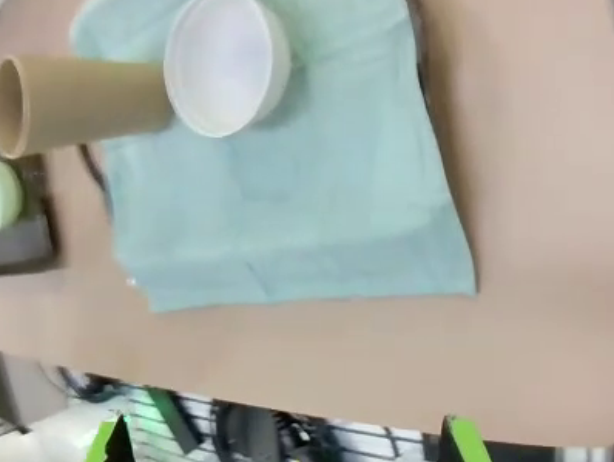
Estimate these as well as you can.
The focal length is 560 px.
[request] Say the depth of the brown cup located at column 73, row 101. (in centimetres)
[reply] around 41.7 cm
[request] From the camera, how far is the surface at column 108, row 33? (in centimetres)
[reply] around 55.1 cm
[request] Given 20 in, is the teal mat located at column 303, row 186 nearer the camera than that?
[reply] yes
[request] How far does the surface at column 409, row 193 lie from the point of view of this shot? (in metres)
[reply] around 0.370 m
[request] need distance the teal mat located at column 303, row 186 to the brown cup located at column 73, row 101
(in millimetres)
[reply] around 198 mm
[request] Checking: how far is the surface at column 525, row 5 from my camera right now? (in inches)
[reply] around 12.6 in
